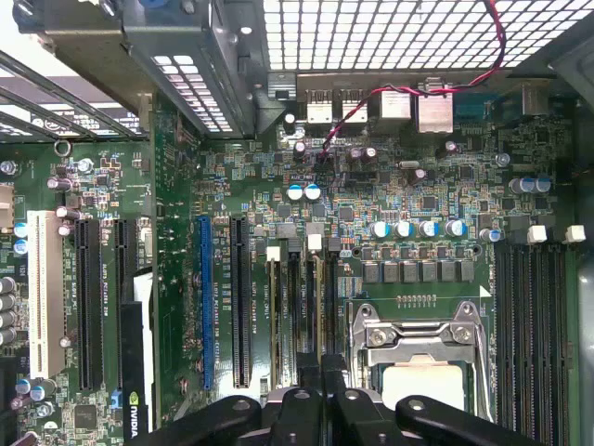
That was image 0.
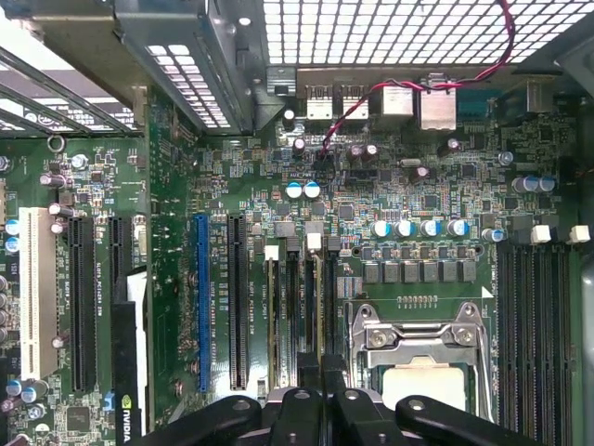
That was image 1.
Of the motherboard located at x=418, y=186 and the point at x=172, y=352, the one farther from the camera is the motherboard located at x=418, y=186.
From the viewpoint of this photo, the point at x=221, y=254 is 20cm away.
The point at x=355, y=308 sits 20cm from the camera.
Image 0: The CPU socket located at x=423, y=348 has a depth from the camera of 20cm.
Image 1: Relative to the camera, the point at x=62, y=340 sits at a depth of 18cm.
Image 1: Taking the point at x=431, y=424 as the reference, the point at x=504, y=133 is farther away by 10cm.
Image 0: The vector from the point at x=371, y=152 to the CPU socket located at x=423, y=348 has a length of 11cm.
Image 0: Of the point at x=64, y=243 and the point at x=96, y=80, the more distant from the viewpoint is the point at x=64, y=243.
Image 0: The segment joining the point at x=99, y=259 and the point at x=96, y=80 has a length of 11cm.
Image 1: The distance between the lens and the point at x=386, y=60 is 16cm.
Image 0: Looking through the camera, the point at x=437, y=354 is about 19cm away.
